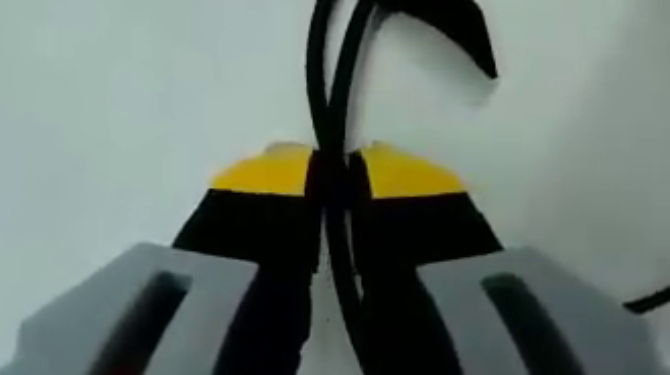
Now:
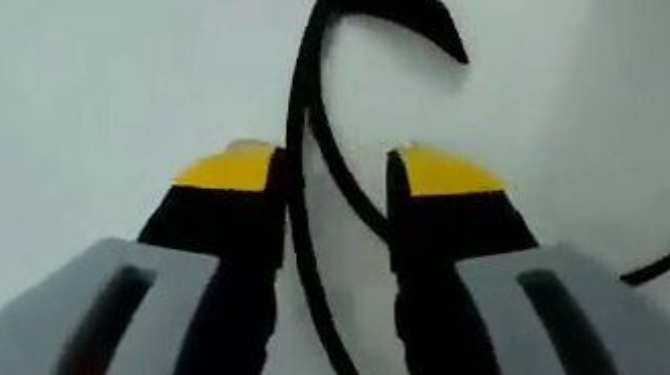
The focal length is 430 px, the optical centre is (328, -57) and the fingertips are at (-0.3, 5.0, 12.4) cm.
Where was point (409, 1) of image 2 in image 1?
out of view
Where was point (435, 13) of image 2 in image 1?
[467, 11]
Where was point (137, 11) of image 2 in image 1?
out of view
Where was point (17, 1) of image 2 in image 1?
out of view
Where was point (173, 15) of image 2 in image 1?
out of view
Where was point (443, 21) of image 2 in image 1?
[475, 21]
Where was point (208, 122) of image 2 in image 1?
[231, 114]
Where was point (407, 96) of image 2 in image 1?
[431, 99]
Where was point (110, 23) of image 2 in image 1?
out of view
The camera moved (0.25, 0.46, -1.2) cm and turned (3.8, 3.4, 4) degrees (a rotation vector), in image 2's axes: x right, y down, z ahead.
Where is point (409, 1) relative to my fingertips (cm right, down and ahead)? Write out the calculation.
Match in image 1: out of view, so can't triangulate
Estimated depth ≈ 15.7 cm
Right of the camera = (x - centre x) · depth / focal length = (409 - 328) · 15.7 / 430 = 3.0 cm
Down from the camera = (y - centre y) · depth / focal length = (1 - (-57)) · 15.7 / 430 = 2.1 cm
Offset = (right, down, depth) - fingertips = (3.0, 2.1, 15.7) - (-0.3, 5.0, 12.4) = (3.3, -2.9, 3.3) cm
Between the fingers? no
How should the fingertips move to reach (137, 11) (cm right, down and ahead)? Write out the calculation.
Match in image 1: out of view, so can't triangulate
Estimated depth ≈ 17.5 cm
Right of the camera ≈ -8.5 cm
Down from the camera ≈ 3.0 cm
Offset = (right, down, depth) - fingertips = (-8.5, 3.0, 17.5) - (-0.3, 5.0, 12.4) = (-8.2, -2.0, 5.1) cm
Between the fingers? no
